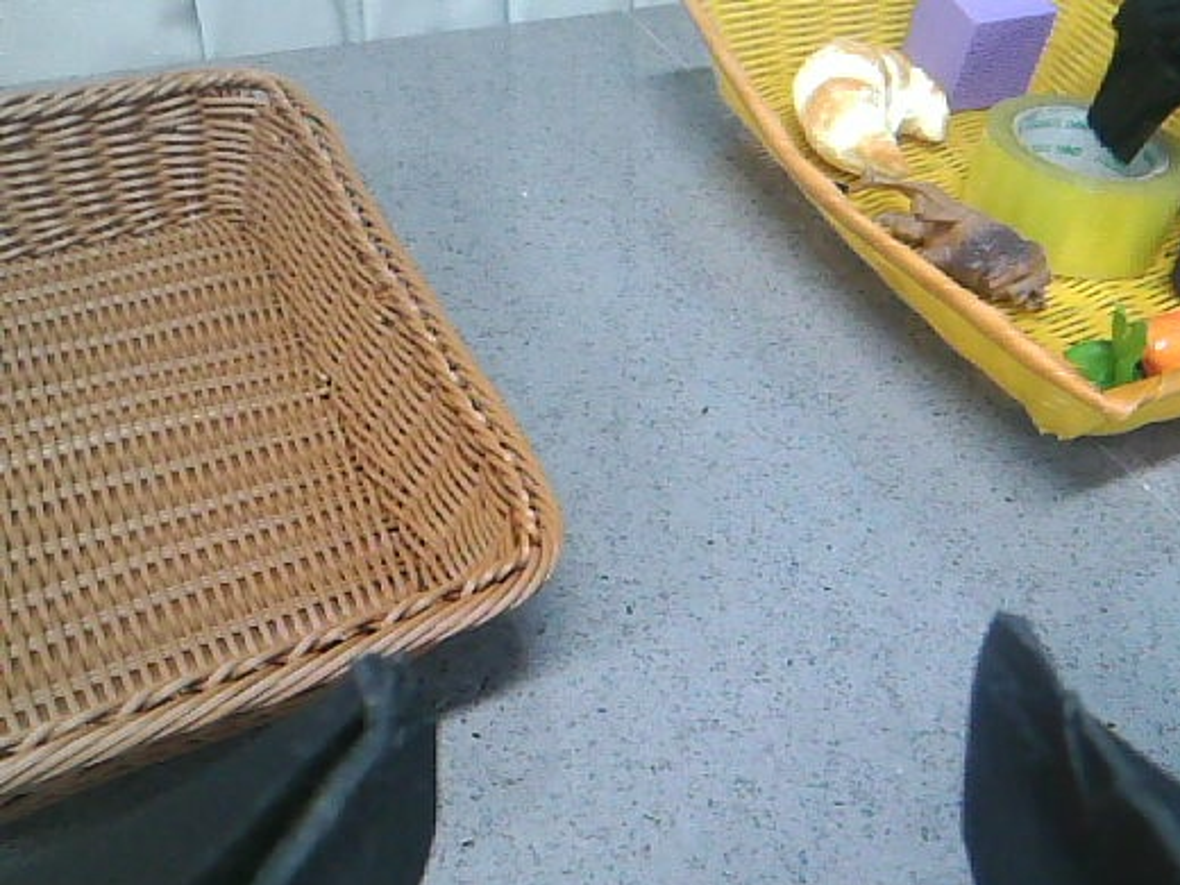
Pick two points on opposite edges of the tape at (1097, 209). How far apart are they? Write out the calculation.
True size ~ 10.3 cm
Opposite edges: (978, 151), (1168, 226)
Apparent size = sqrt((1168 - 978)**2 + (226 - 151)**2) = 204 px
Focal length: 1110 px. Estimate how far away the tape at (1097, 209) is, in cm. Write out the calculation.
Depth = focal length * true size / apparent size = 1110 * 10.3 / 204 = 56.0 cm
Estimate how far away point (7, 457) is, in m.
0.408
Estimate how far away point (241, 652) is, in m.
0.362
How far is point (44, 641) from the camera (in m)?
0.356
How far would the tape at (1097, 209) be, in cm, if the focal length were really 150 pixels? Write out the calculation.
Depth = focal length * true size / apparent size = 150 * 10.3 / 204 = 7.6 cm
